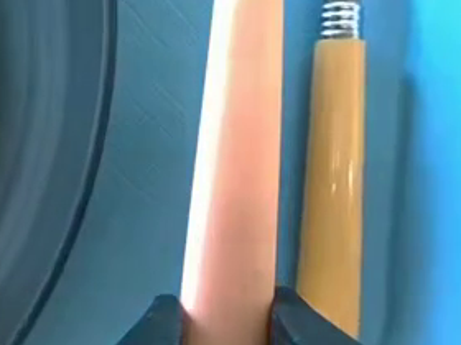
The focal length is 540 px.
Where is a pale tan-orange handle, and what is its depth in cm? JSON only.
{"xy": [231, 239], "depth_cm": 9.6}
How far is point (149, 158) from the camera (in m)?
0.149
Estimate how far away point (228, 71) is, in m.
0.095
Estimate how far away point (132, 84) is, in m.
0.146
